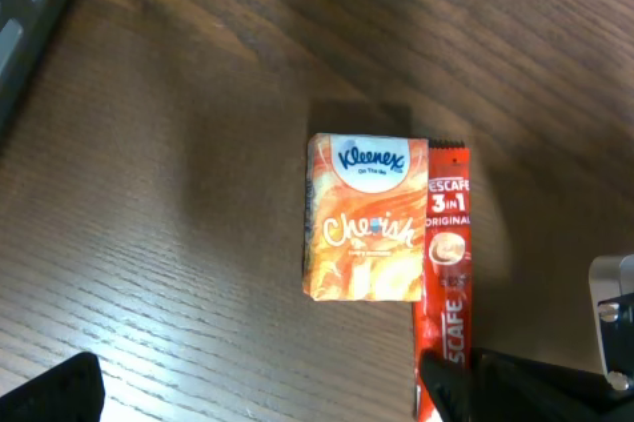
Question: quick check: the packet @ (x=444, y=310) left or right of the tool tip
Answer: right

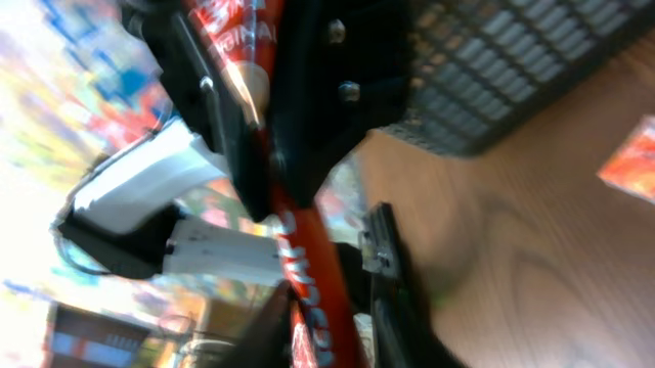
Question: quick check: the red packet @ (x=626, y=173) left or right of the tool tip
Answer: right

